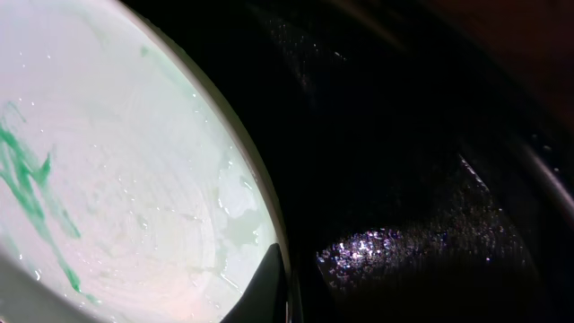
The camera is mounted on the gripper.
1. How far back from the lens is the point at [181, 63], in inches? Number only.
3.3
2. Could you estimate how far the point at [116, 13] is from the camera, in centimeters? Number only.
8.6
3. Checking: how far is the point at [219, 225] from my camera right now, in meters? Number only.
0.102
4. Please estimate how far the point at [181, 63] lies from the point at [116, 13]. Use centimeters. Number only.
2.5
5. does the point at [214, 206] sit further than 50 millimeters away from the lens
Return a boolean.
true
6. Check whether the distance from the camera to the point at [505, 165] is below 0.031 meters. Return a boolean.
false
